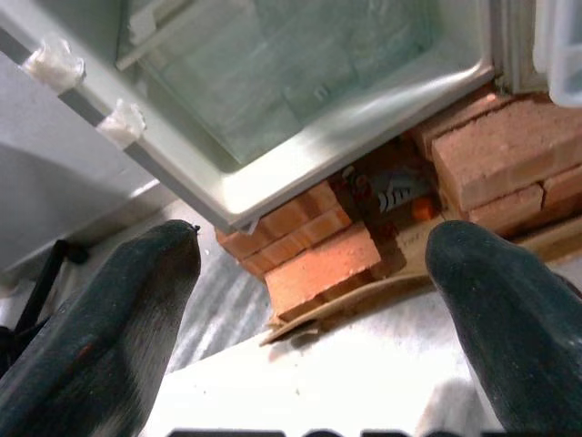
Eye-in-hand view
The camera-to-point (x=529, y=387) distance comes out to 62 mm.
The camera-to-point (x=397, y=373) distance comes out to 560 mm.
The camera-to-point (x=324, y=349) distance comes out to 636 mm.
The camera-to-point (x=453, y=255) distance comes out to 83 mm.
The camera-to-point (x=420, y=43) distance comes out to 517 mm.
